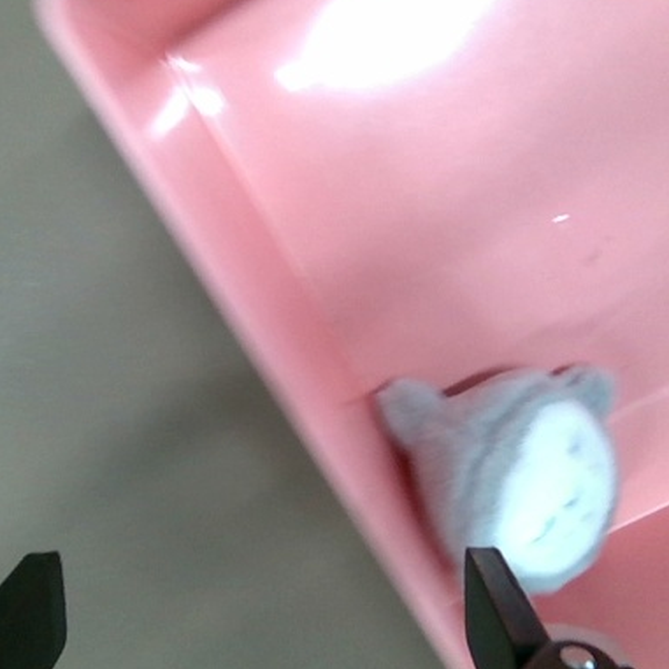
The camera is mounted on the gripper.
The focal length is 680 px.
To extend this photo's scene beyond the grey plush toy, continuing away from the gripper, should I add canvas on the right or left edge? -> right
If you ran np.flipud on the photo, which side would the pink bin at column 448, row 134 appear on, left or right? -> right
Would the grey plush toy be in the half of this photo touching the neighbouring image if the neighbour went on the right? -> yes
